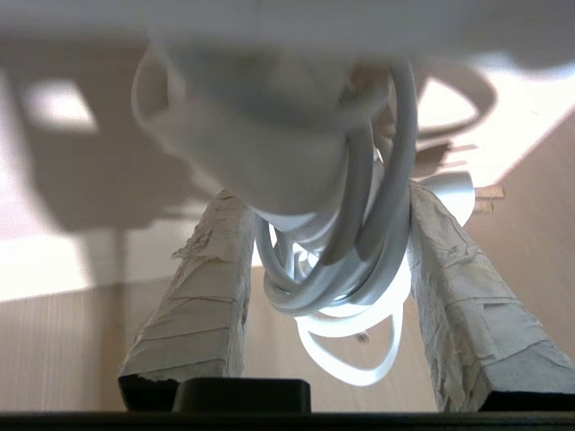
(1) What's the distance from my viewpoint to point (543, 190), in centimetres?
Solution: 18.9
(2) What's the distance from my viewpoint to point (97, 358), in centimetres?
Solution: 20.1
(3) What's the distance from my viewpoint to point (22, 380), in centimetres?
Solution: 19.2
